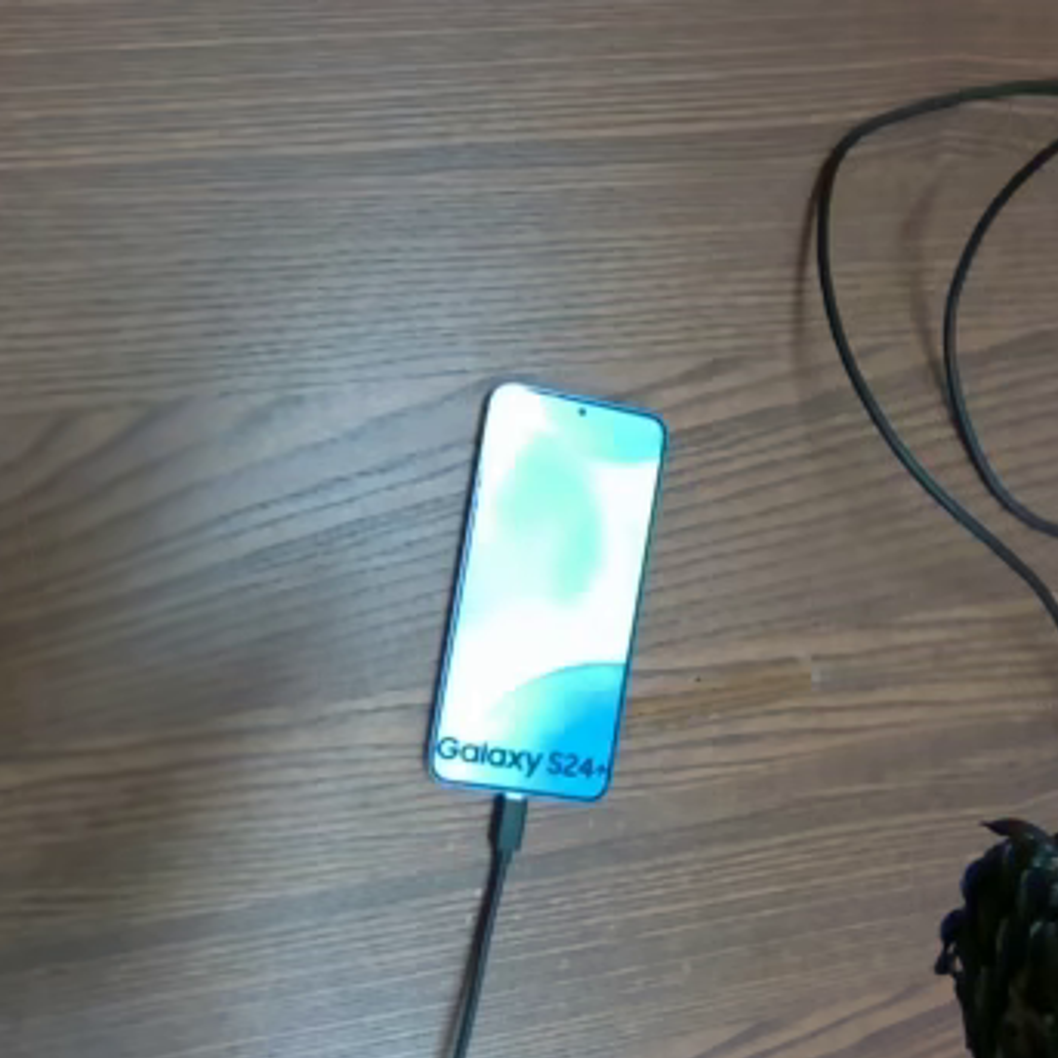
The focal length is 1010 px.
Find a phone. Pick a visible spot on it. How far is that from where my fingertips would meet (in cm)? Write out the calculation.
Where the fingertips would meet: at (408, 911), depth ≈ 9.5 cm
Phone: at (572, 448), depth ≈ 39.7 cm
Ahead = object depth - fingertip depth = 39.7 - 9.5 = 30.2 cm
Right of the fingertips ≈ 6.2 cm
Down from the fingertips ≈ -7.7 cm
Straight-line distance = √(ahead² + right² + down²) = √(30.2² + 6.2² + (-7.7)²) = 31.8 cm
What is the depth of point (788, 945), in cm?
42.9
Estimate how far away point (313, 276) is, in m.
0.385
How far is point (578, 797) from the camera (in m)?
0.399
